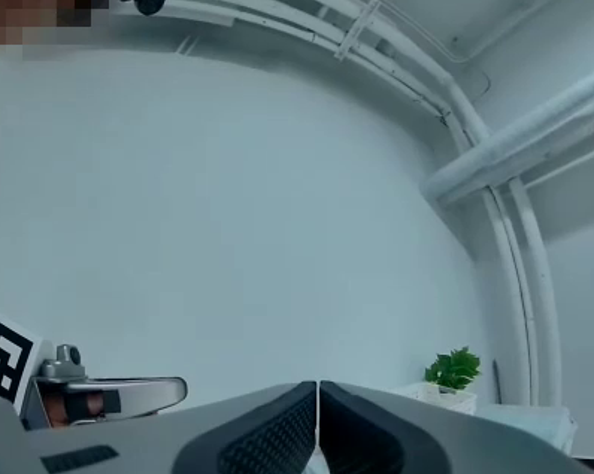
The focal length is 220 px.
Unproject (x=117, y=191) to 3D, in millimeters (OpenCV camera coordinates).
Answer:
(-653, -180, 718)

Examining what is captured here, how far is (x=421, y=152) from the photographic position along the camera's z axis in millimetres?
1640

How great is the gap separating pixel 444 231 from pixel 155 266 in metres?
1.626

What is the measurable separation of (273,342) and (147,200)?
0.677 m

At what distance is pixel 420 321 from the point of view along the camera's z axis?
3.293 ft

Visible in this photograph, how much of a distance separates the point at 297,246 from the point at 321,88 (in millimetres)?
1176

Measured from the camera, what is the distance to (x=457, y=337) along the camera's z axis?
1076 mm

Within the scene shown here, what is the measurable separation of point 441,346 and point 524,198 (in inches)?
41.47

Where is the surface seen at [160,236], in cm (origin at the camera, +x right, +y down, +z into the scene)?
(-46.6, -1.2, 72.1)

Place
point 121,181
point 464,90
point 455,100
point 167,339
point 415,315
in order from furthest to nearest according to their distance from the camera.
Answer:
point 464,90 → point 455,100 → point 415,315 → point 121,181 → point 167,339

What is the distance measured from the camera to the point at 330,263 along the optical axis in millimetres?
929

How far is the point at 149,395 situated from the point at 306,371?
69.1 cm

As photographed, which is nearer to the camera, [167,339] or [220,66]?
[167,339]

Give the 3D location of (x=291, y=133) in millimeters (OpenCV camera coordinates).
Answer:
(-32, -533, 1128)

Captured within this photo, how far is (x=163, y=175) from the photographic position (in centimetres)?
80.4

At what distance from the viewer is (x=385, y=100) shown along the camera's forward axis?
174.0 centimetres

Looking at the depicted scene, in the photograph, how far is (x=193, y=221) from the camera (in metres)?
0.782

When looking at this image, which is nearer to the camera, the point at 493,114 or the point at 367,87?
the point at 493,114

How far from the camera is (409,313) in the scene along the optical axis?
99.4 centimetres

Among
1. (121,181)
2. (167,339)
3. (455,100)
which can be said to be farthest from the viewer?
(455,100)

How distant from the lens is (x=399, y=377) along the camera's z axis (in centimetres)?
83.5

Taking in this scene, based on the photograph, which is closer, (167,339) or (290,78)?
(167,339)

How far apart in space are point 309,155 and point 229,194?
47.2cm
